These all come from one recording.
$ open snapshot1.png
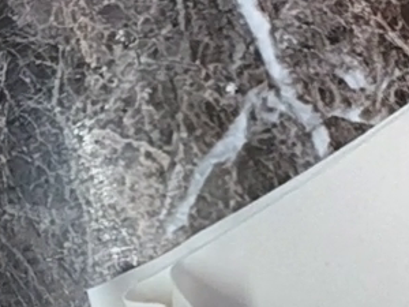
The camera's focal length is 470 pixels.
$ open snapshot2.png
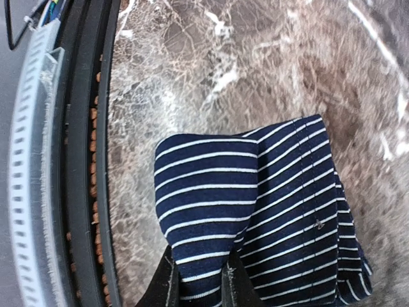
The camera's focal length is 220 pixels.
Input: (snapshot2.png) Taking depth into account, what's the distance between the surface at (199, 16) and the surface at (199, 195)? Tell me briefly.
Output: Around 0.132 m, point to point.
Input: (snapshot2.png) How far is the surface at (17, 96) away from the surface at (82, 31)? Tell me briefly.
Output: roughly 0.099 m
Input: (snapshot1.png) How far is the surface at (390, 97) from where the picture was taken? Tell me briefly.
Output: 0.097 m.
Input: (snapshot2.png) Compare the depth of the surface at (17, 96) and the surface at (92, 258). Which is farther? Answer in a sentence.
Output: My answer is the surface at (17, 96).
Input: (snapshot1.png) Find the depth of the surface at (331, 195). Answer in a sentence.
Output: I'd estimate 0.098 m.
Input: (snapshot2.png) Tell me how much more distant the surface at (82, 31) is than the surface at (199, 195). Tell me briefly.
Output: Roughly 0.089 m farther from the camera.
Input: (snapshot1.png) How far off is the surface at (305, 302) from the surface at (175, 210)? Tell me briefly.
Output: Estimated: 0.036 m.
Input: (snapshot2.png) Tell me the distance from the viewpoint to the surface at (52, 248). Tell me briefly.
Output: Looks like 0.135 m.
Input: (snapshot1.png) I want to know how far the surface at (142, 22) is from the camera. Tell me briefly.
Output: Somewhere near 0.111 m.
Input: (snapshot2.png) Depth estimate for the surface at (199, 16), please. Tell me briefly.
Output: Depth: 0.140 m.
